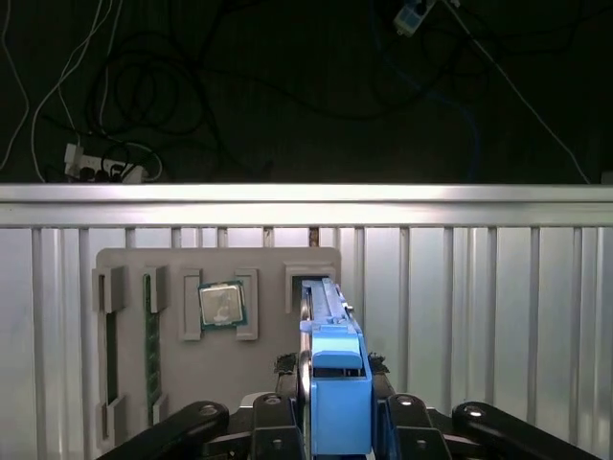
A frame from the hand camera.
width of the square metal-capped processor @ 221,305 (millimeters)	35
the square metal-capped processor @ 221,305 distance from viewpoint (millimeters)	310
